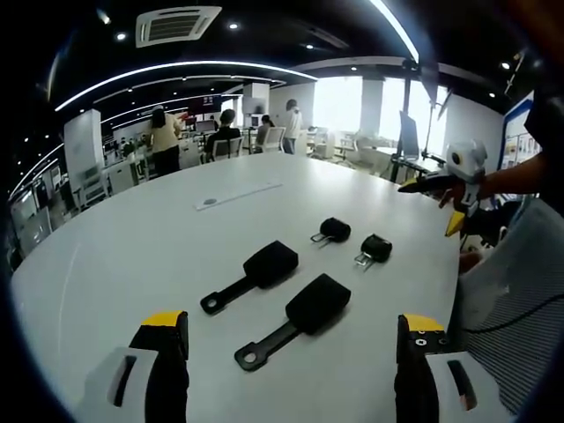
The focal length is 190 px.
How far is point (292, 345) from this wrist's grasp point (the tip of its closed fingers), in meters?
0.098

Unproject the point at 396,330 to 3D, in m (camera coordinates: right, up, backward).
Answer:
(0.134, -0.134, -0.184)

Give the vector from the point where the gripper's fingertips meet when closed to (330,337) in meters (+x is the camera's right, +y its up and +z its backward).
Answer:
(0.043, -0.070, -0.071)

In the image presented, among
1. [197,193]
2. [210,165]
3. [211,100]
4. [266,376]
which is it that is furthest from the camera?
[211,100]

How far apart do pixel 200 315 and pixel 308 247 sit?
211mm

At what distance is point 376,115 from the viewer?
11.295 feet

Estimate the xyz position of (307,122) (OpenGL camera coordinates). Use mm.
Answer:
(460, 2992, -4807)

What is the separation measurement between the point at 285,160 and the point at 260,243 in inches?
27.05

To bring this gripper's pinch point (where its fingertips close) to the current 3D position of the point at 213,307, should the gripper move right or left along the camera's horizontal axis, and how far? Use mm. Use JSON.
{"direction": "left", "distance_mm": 103}

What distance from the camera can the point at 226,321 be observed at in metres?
0.200

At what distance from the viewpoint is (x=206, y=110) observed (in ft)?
15.593

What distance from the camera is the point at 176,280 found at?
24.3 centimetres

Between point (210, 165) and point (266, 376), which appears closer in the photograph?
point (266, 376)

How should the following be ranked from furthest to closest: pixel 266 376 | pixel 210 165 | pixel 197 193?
pixel 210 165 > pixel 197 193 > pixel 266 376

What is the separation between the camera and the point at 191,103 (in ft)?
14.743

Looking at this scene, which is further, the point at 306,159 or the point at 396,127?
the point at 396,127

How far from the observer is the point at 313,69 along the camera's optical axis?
375.1 cm

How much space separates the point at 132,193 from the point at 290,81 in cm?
597.7

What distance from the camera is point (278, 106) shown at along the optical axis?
523.1cm

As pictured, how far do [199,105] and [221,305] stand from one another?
261.70 inches

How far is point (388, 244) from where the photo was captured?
30.2 cm

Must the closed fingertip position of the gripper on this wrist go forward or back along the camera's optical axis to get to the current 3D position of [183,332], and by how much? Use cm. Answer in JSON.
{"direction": "back", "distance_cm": 3.9}

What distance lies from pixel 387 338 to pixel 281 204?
14.86 inches

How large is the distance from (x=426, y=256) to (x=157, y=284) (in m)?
0.492

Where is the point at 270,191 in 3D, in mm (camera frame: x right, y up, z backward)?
(-60, 103, -548)

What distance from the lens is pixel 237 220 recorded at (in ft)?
1.318

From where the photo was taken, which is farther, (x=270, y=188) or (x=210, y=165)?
(x=210, y=165)
